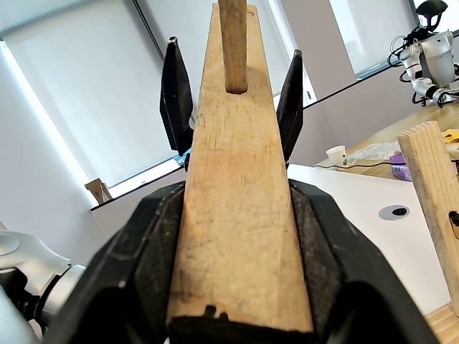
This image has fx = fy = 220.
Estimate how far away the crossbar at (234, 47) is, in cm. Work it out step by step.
Real size ≈ 1.2 cm
Endpoints: (222, 47), (246, 47)
Apparent size = 246 − 222 = 24 px
Depth = focal length × real size ÷ apparent size = 220 × 1.2 ÷ 24 = 11.0 cm
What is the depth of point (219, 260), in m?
0.070
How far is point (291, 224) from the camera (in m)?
0.076
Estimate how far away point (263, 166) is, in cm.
9.2
